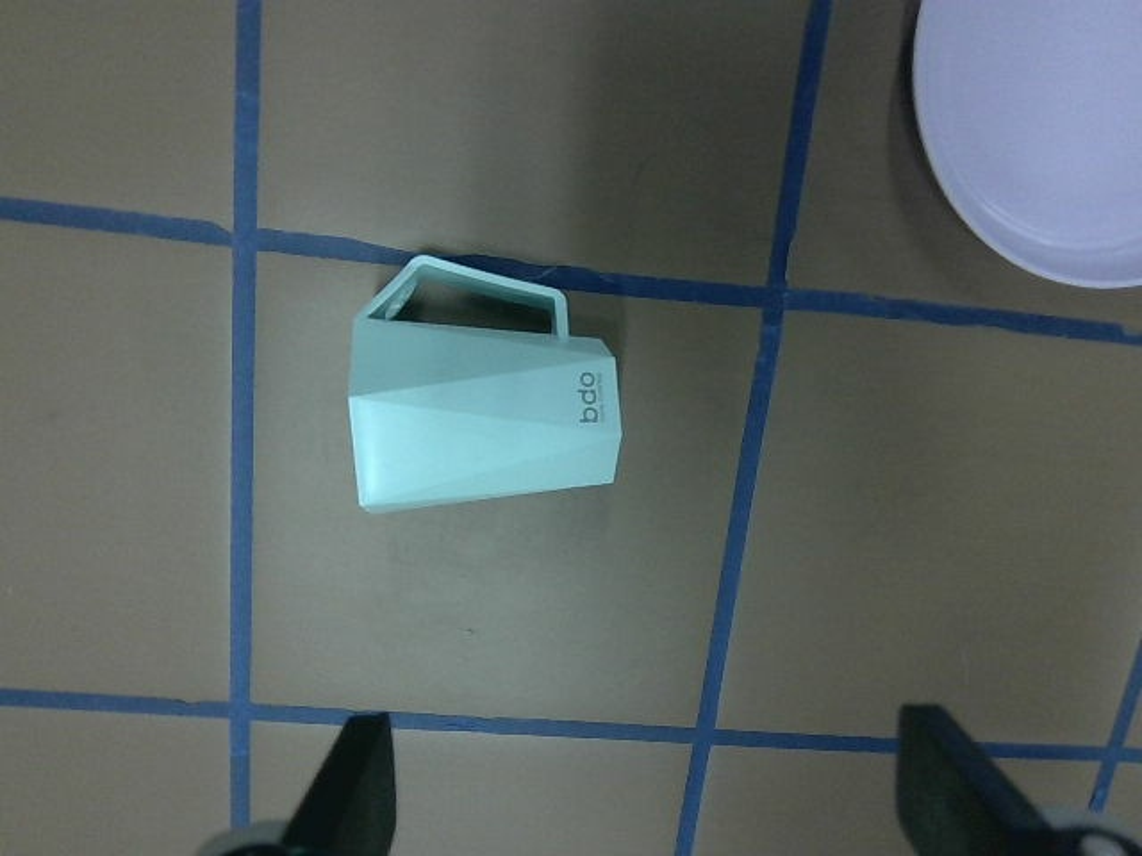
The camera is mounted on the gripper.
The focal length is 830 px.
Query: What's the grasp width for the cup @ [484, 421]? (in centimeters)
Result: 10.6 cm
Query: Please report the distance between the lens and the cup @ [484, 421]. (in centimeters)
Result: 32.0 cm
